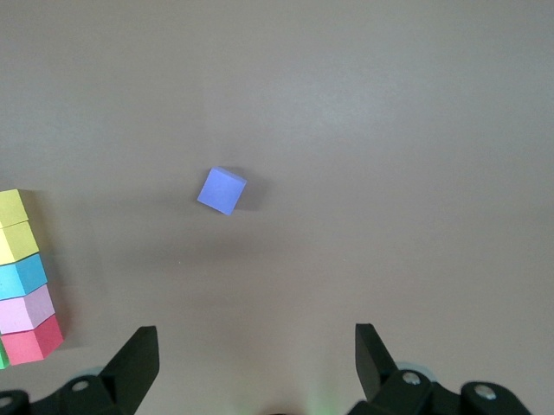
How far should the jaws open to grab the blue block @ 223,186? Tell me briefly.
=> Best guess: 5.9 cm.
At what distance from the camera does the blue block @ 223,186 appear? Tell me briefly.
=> Estimated at 54.5 cm.
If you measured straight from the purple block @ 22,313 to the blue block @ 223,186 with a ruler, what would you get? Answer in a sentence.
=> My estimate is 42.5 cm.
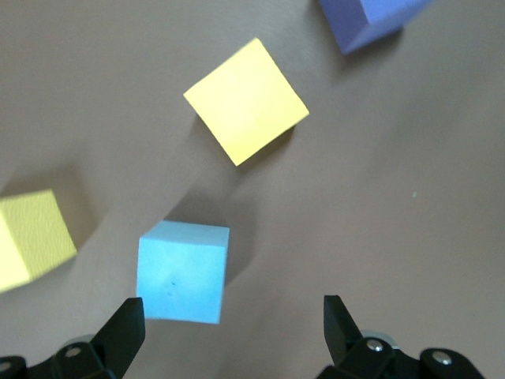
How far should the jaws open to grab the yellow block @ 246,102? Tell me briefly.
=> Best guess: 5.9 cm.
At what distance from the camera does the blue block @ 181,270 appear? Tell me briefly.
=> Estimated at 21.6 cm.
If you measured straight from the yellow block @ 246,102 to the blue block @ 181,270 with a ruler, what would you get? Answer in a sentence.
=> My estimate is 12.5 cm.
